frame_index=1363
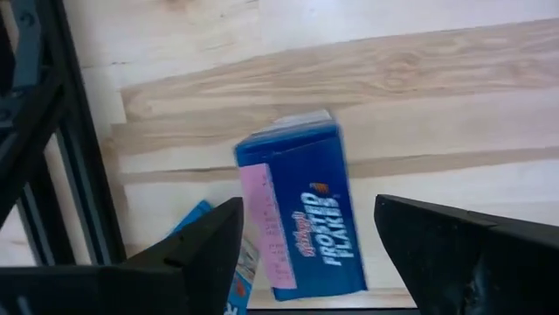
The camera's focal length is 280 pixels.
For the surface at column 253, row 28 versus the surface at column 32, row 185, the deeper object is the surface at column 32, row 185.
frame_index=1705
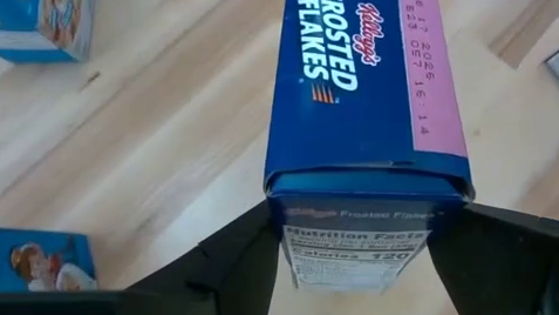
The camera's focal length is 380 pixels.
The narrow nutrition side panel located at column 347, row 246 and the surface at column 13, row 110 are 21.3 cm apart.
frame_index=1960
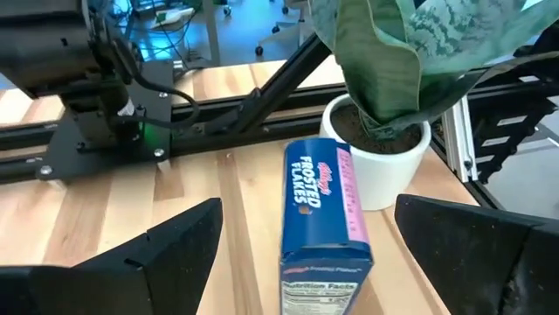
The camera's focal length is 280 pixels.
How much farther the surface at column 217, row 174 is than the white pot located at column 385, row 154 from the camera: 5.1 cm.
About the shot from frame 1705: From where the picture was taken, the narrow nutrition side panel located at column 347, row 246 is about 10.3 cm away.
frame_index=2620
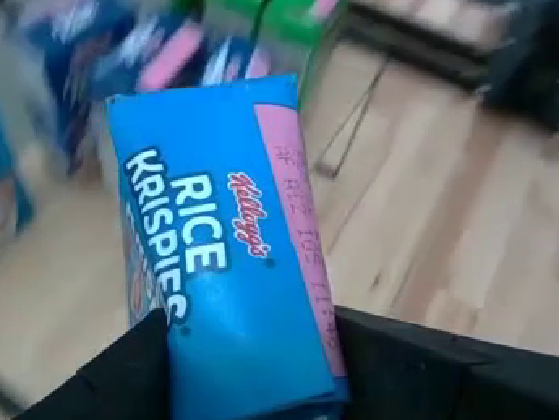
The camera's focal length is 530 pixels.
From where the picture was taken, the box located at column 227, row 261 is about 9.3 cm away.
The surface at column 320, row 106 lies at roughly 68.2 cm from the camera.
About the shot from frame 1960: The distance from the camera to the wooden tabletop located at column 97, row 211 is 27.0 cm.
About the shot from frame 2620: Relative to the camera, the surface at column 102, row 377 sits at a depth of 6.9 cm.
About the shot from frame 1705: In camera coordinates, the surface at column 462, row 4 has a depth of 24.4 cm.
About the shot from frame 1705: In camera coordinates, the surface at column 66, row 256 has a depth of 18.5 cm.
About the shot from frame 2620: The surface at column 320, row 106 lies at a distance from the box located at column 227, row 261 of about 60.8 cm.
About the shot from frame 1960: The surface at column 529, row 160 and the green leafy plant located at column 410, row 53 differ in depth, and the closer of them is the green leafy plant located at column 410, row 53.
